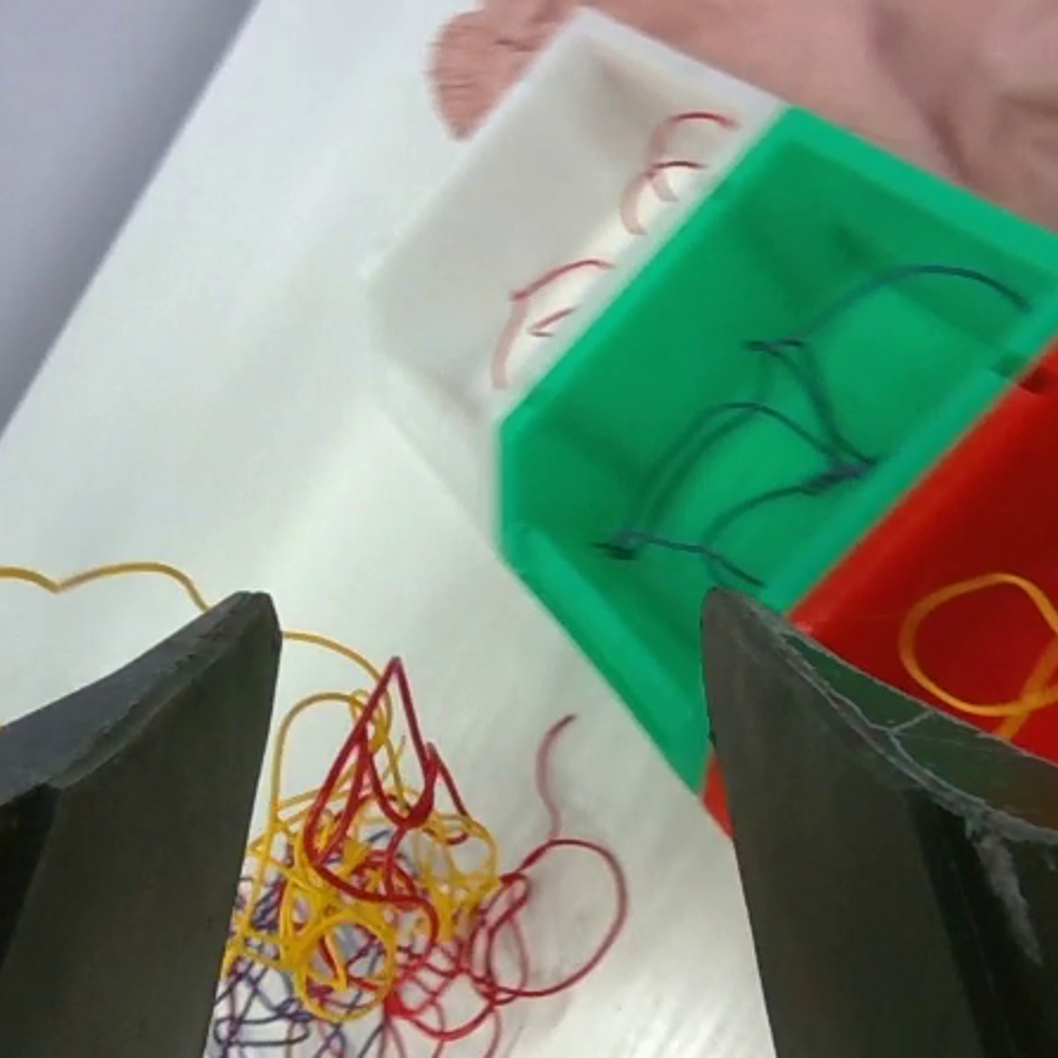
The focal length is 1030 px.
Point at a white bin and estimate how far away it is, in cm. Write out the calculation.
Location: (544, 198)
Opposite edges: (408, 436), (670, 49)
Size in the image = sqrt((670 - 408)^2 + (436 - 49)^2) = 467 px
True size: about 18.2 cm
Depth = focal length * true size / size in the image = 1030 * 18.2 / 467 = 40.1 cm
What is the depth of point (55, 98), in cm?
71.6
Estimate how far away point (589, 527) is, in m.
0.38
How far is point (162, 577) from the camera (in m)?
0.56
